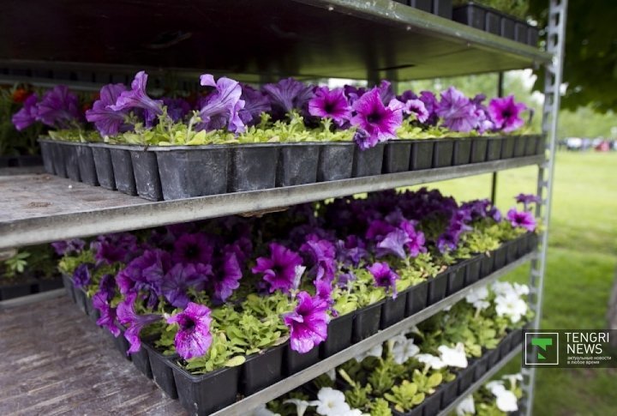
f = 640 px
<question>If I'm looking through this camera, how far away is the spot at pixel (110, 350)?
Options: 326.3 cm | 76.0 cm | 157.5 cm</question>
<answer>76.0 cm</answer>
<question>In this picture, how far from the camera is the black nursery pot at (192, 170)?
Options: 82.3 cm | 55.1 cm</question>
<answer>55.1 cm</answer>
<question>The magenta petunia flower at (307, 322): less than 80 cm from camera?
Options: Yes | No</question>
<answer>Yes</answer>
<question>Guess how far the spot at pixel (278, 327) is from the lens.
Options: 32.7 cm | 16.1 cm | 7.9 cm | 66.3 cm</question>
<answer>66.3 cm</answer>
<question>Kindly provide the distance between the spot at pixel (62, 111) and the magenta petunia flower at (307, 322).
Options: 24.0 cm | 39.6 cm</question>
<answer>39.6 cm</answer>
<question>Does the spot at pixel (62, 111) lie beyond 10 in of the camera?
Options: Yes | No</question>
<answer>Yes</answer>
